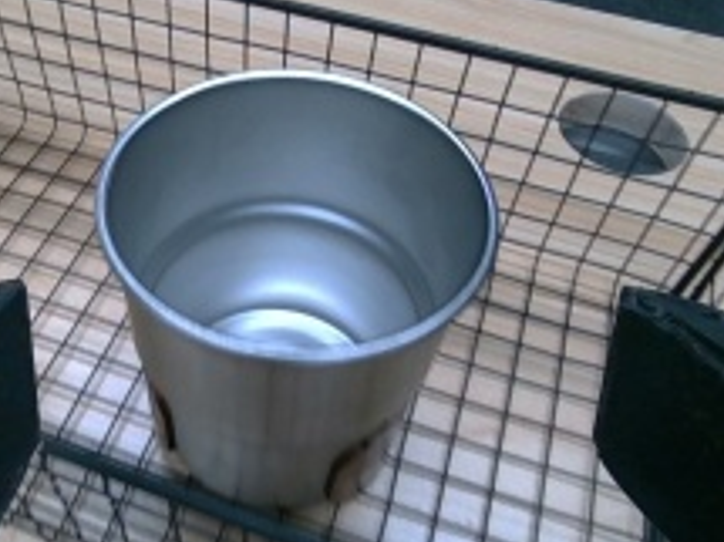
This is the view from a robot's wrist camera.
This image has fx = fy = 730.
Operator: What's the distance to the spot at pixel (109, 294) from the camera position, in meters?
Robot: ~0.226 meters.
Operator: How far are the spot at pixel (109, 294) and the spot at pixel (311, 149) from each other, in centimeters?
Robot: ~8.8 centimeters.
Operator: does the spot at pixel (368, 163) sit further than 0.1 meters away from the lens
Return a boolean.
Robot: True
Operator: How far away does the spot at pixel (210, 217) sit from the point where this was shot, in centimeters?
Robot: ~19.2 centimeters.
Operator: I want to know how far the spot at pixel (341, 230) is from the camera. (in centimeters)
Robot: ~20.0 centimeters.
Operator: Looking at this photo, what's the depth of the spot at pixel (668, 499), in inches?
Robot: ~3.5 inches.
